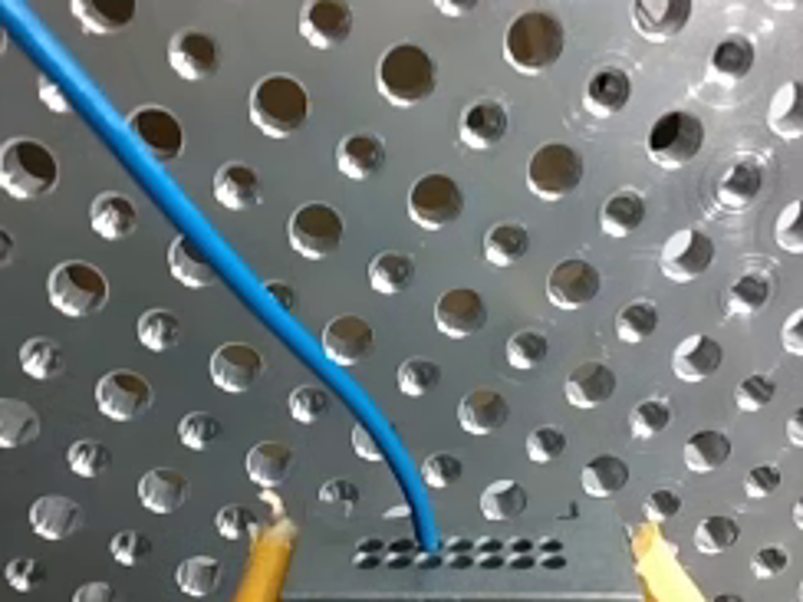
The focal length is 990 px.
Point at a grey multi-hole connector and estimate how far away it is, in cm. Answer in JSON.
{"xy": [524, 597], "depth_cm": 11.0}
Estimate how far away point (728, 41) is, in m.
0.156
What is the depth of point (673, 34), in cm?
15.5
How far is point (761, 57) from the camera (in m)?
0.158
